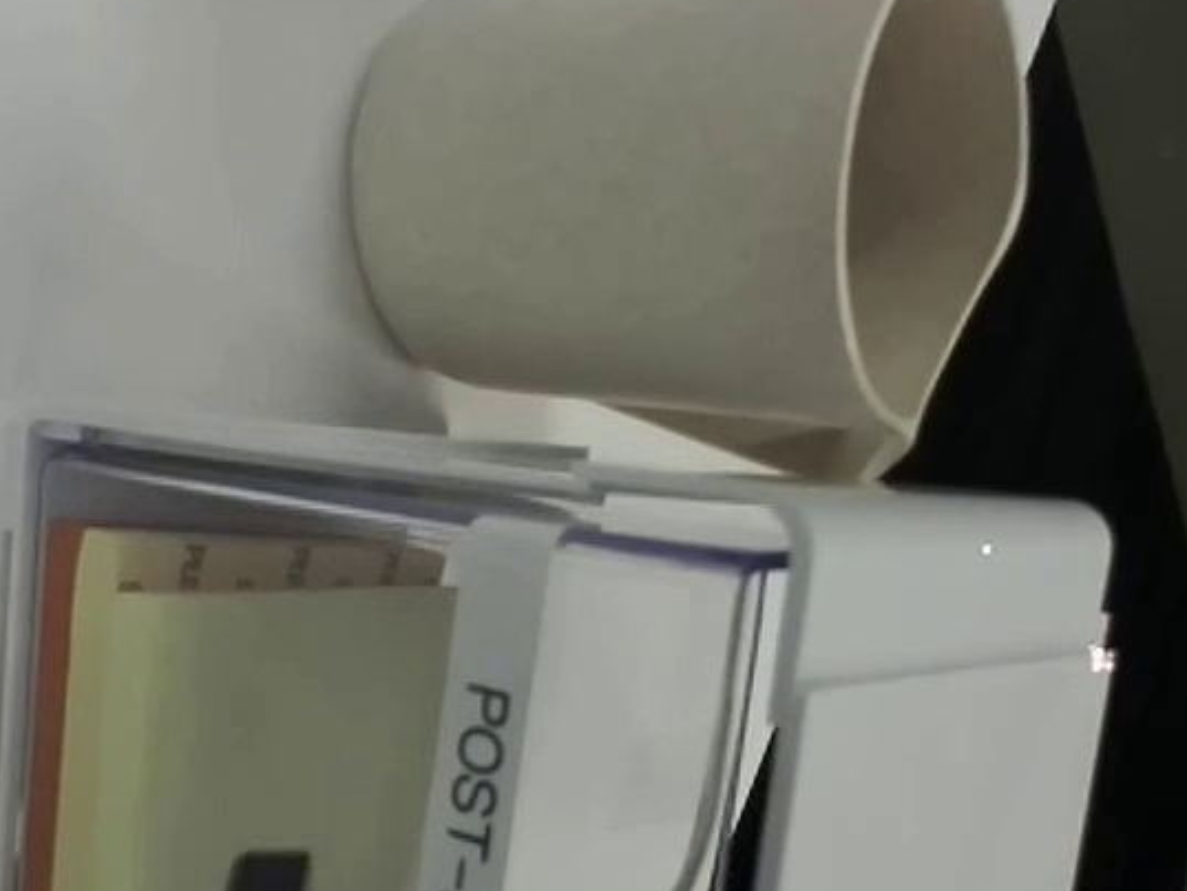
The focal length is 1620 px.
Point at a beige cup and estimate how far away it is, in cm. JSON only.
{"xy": [617, 189], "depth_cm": 26.4}
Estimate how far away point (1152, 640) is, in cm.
358.2
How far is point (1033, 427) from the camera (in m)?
2.751
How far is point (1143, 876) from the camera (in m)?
3.899
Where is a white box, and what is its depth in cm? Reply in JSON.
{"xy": [931, 850], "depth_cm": 22.1}
